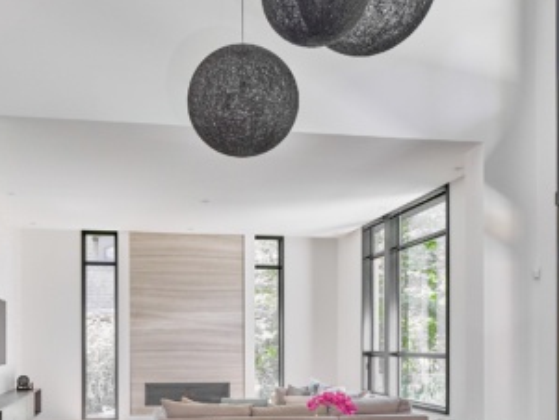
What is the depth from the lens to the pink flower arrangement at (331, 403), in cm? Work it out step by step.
Edge pixels: (306, 403), (356, 409)
True span parallel to the image plane ≈ 34.4 cm
Span in the image = √((356 - 306)² + (409 - 403)²) = 50 px
Focal length ≈ 770 px
Depth = focal length · true span / span in the image = 770 · 34.4 / 50 = 529.8 cm
